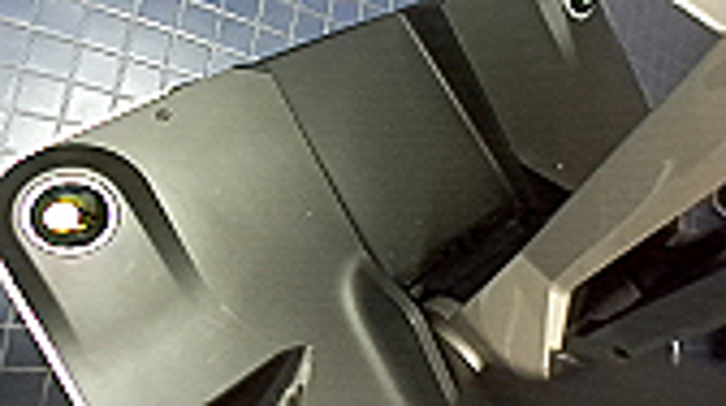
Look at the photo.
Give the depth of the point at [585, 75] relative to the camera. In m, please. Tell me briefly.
Roughly 0.465 m.
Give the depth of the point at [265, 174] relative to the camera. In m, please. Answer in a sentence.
Its depth is about 0.319 m.
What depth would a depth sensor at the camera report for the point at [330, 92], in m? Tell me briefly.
Somewhere near 0.399 m.
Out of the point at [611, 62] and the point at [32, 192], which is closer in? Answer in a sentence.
The point at [32, 192] sits closer.
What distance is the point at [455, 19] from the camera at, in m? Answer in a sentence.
Its depth is about 0.406 m.
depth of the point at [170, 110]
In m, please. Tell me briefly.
Somewhere near 0.301 m.
